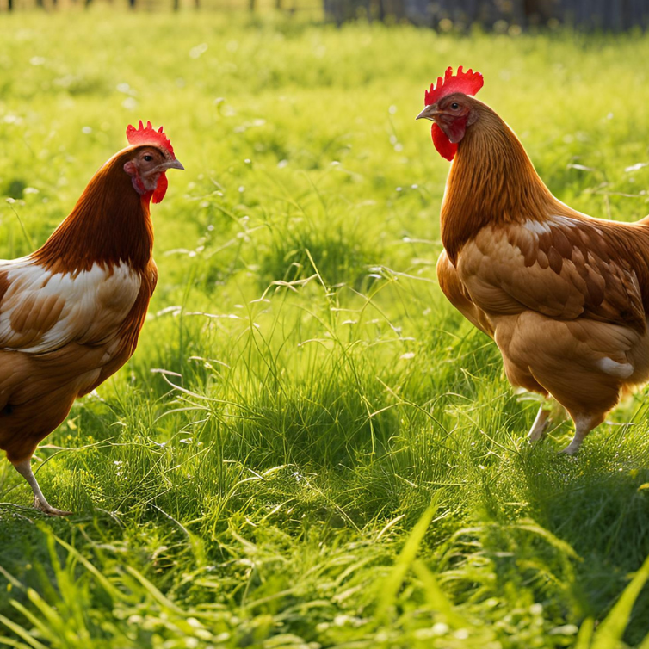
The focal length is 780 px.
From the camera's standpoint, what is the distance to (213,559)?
9.61ft

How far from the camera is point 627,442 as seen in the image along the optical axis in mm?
3394

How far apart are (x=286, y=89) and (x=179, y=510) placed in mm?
7729

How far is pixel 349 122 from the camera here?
7.93 metres

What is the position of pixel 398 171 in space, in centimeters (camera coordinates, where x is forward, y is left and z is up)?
(688, -66, 136)

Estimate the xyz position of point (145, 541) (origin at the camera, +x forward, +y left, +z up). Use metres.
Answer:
(3.00, 0.68, -0.82)

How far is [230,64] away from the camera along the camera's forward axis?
36.6ft

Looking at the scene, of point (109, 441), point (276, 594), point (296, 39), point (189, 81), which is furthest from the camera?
point (296, 39)

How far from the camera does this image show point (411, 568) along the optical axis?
2.78m

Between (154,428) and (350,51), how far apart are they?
382 inches

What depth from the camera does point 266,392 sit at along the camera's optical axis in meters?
3.69

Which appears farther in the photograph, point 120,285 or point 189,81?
point 189,81

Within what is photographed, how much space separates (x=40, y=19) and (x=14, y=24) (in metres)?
1.05

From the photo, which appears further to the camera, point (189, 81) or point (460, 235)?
point (189, 81)

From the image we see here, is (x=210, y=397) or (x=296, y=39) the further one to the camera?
(x=296, y=39)

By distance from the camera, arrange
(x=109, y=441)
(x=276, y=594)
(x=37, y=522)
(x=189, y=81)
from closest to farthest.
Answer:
(x=276, y=594)
(x=37, y=522)
(x=109, y=441)
(x=189, y=81)

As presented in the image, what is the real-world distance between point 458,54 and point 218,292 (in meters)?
8.41

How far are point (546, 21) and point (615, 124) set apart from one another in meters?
10.8

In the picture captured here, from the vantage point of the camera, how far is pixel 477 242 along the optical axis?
10.8 feet

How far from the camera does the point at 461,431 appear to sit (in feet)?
11.6

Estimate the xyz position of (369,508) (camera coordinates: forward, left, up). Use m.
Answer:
(3.20, -0.18, -0.74)

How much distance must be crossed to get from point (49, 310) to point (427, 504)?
1670mm

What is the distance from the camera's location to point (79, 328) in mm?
3074
